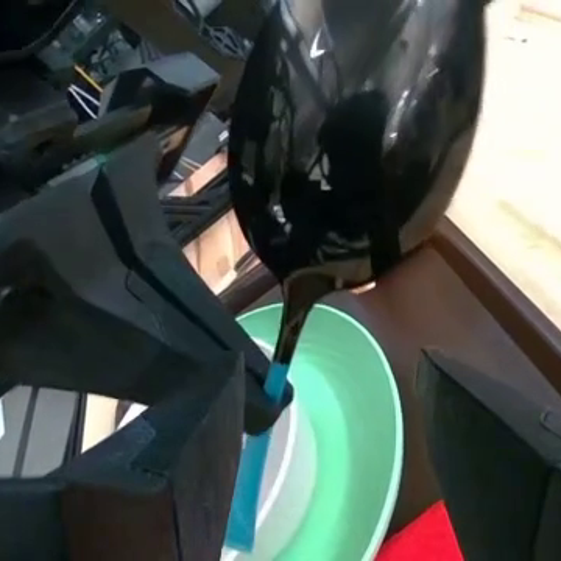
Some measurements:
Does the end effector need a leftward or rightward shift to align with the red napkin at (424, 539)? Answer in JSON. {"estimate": "right"}
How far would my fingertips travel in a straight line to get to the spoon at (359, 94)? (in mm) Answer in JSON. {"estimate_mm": 55}
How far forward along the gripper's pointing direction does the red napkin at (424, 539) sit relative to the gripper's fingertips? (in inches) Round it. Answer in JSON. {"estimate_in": 4}
